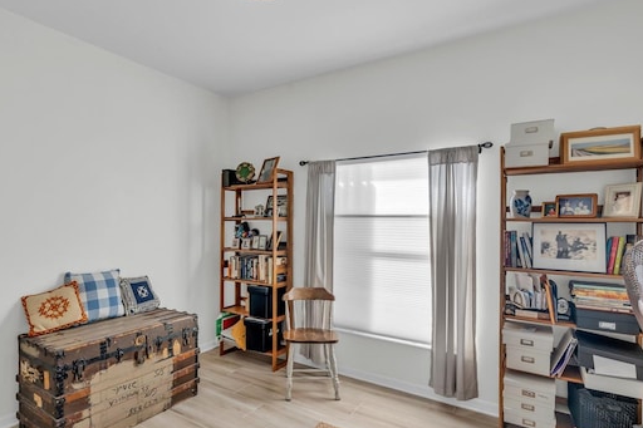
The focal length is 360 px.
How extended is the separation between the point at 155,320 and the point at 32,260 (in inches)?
38.6

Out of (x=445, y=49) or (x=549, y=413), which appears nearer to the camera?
(x=549, y=413)

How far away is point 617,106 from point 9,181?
4107mm

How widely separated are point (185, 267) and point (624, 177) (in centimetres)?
367

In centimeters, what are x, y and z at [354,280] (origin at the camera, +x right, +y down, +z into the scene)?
(30, 63, 342)

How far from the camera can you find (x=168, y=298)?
3.50 meters

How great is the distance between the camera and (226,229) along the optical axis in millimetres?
4165

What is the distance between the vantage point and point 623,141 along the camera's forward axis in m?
2.23

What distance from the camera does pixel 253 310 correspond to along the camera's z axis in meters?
3.61

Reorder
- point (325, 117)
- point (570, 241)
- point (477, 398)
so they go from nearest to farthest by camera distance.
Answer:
point (570, 241) → point (477, 398) → point (325, 117)

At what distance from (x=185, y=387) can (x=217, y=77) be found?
2.89m

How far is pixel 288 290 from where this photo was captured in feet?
12.2

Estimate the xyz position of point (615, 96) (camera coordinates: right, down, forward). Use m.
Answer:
(1.89, -0.76, 2.50)

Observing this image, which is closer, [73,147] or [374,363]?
[73,147]

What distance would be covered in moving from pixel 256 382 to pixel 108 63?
307cm

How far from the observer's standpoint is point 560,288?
2.58 m

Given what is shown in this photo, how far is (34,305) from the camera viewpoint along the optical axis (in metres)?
2.34

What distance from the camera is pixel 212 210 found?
13.3 feet

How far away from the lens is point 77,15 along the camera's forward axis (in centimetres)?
247

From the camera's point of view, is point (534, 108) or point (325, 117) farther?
point (325, 117)

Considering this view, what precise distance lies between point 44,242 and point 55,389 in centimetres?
111

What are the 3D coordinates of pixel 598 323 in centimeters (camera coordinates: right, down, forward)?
(161, 65, 223)

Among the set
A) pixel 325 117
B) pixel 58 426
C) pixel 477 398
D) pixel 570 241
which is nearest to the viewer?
pixel 58 426
